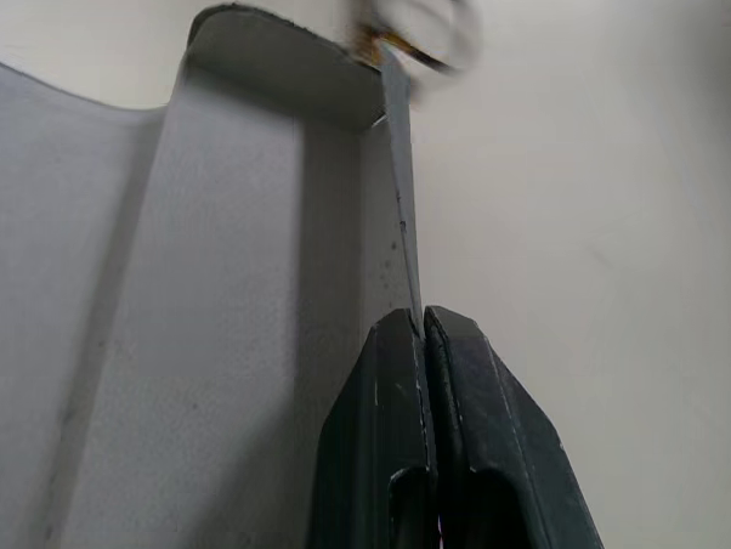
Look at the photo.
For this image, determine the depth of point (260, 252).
117 millimetres
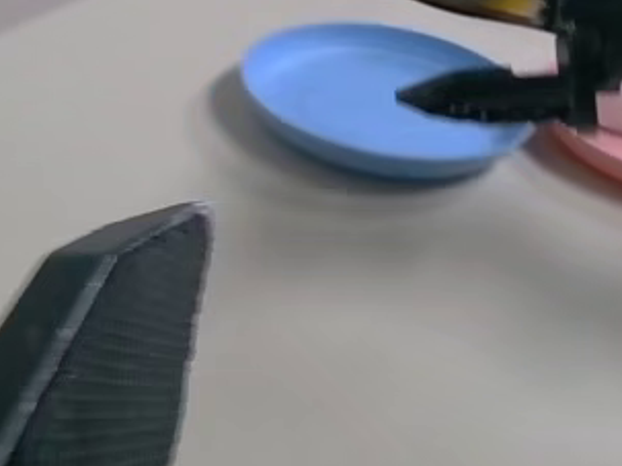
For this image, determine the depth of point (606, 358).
368 millimetres
